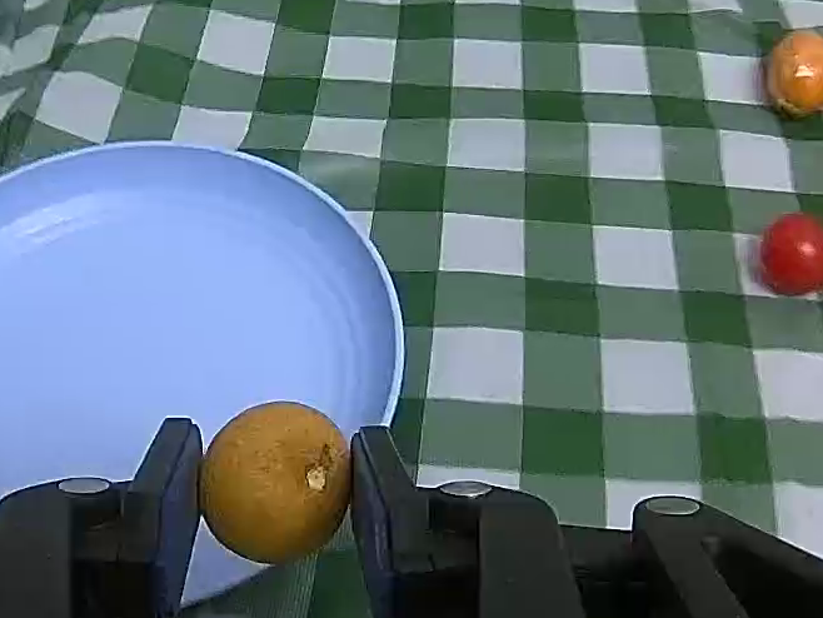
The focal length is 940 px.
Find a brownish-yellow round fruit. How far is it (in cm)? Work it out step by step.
Location: (274, 481)
Edge pixels: (275, 402), (275, 564)
Apparent size = 564 - 402 = 162 px
Physical size: about 2.4 cm
Depth = focal length * physical size / apparent size = 940 * 2.4 / 162 = 13.9 cm
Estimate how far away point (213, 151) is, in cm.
37.3
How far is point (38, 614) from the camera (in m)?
0.07
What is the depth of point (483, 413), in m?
0.31
